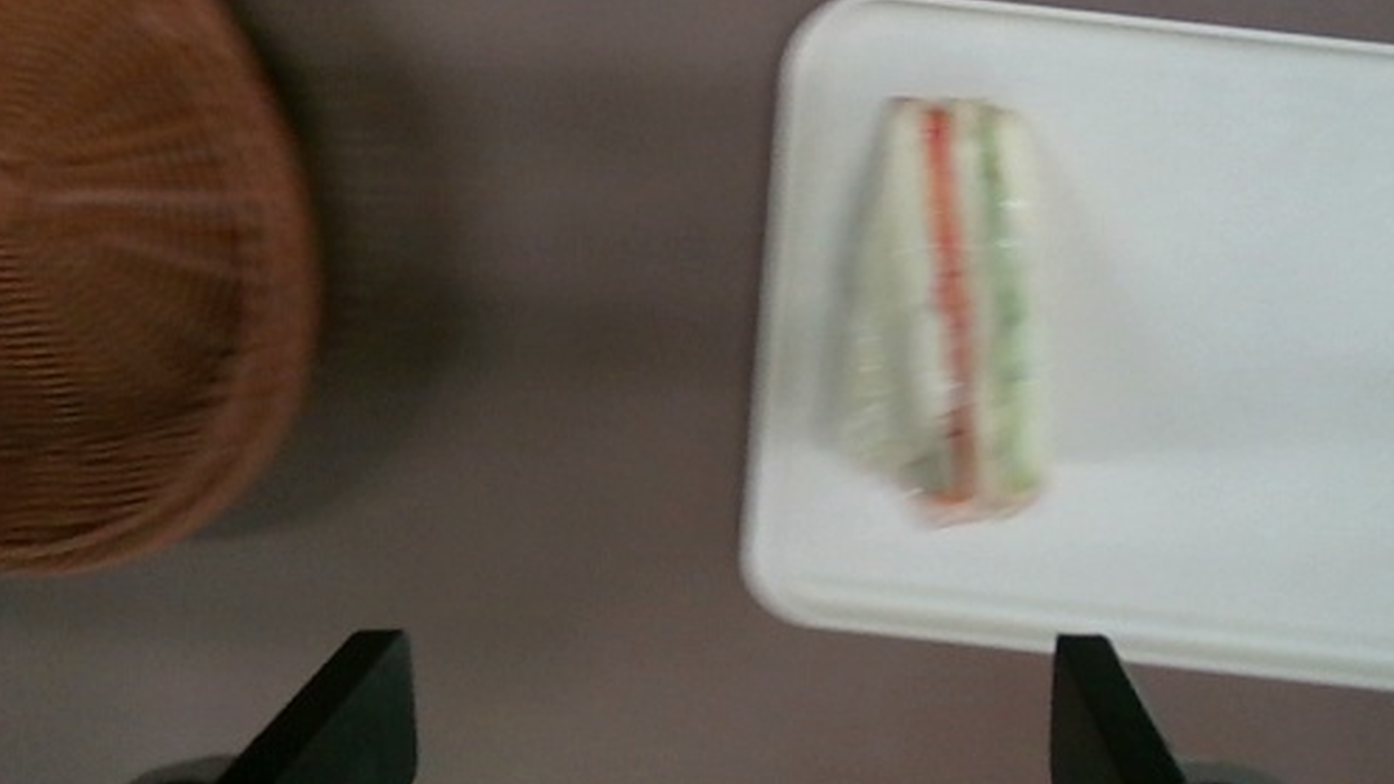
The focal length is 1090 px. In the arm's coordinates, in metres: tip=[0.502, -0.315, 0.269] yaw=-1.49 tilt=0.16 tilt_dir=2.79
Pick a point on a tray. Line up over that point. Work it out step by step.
Tray: at (1322, 338)
Spot straight below the gripper: (832, 220)
Error right in the image ≈ 0.190 m
Error up in the image ≈ -0.046 m
Image right, in the arm's axes = (cos(yaw), sin(yaw)) = (cos(-1.49), sin(-1.49)) = (0.081, -0.997)
Image up, in the arm's axes = (-sin(yaw), cos(yaw)) = (0.997, 0.081)
Move = error right × image right + error up × image up = 0.190 × (0.081, -0.997) + (-0.046) × (0.997, 0.081) = (-0.030, -0.193) m
Goal = tip + move = (0.502, -0.315) + (-0.030, -0.193) = (0.472, -0.508) m
Length of the move = √((-0.030)² + (-0.193)²) = 0.195 m
Lined up before moving (within 0.02 m)? 0.195 ≥ 0.02, so no
